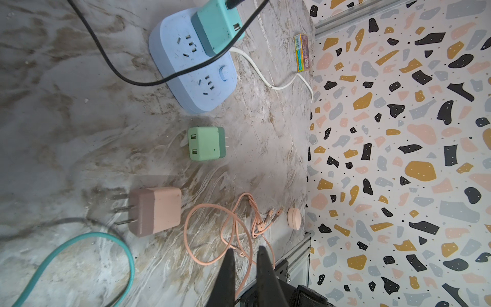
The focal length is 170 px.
- Hey, how wide's the green charger at (205, 138) in inches? Use a full sentence.
- For the green charger at (205, 138), the width is 1.9 in.
- When you look at this picture and think about how far things are from the camera, which would you say is nearer, the teal charger at (217, 22) or the green charger at (205, 138)? Use a full sentence.
- Of the teal charger at (217, 22) and the green charger at (205, 138), nearest the camera position is the teal charger.
- Could you estimate how far the power strip at (202, 88) is from the camera in inches? Use a full sentence.
- The z-distance from the camera to the power strip at (202, 88) is 8.1 in.
